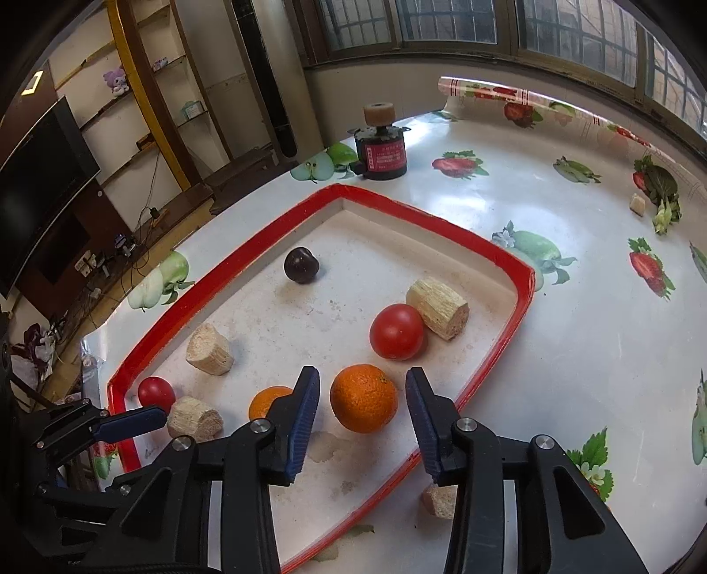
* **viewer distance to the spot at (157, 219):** 1.365 meters
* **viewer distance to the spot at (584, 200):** 0.230 meters
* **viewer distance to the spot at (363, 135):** 0.271 meters
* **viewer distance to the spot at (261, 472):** 0.062 meters
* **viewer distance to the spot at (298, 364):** 0.174 meters
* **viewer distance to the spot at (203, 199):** 1.390 meters
